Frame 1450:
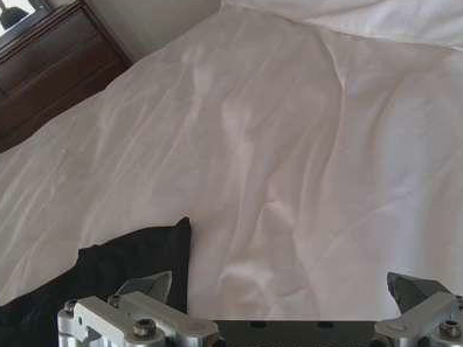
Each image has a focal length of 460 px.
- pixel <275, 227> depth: 49.3 cm
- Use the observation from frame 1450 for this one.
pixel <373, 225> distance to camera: 40.2 cm
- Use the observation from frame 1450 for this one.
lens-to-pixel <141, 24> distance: 342.3 cm
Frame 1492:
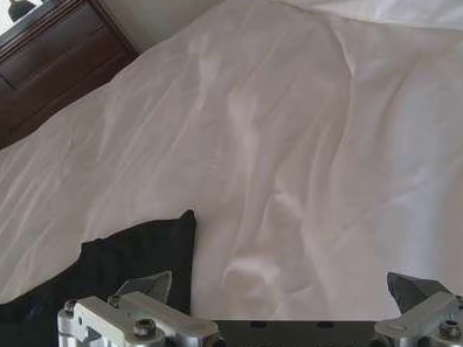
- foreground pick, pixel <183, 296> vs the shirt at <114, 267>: Pixel <183, 296>
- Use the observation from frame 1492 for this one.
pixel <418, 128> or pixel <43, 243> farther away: Pixel <43, 243>
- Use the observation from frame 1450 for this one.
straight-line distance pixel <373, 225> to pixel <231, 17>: 106.0 cm
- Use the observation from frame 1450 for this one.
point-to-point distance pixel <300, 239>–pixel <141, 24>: 327.7 cm
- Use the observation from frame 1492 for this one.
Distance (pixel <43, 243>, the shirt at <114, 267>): 23.2 cm
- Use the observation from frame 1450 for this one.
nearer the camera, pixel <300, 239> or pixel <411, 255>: Pixel <411, 255>
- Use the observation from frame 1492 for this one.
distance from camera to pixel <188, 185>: 65.2 cm
